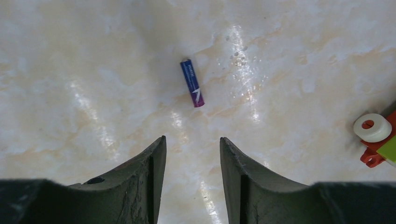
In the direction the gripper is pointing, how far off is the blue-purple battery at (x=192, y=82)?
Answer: 0.058 meters
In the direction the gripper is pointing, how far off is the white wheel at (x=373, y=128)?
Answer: 0.032 meters
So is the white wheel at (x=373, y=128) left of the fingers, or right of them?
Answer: right
